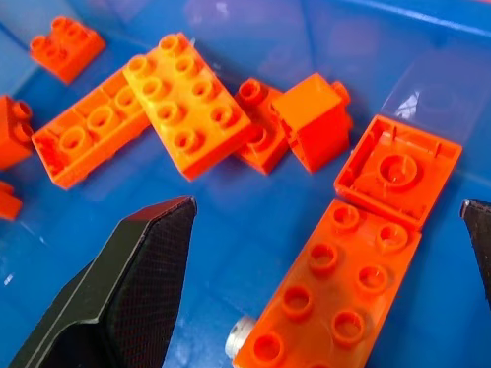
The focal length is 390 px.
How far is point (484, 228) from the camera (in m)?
0.093
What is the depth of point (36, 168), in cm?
18.7
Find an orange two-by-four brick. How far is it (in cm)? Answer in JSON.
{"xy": [306, 350], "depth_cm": 10.7}
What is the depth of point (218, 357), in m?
0.131
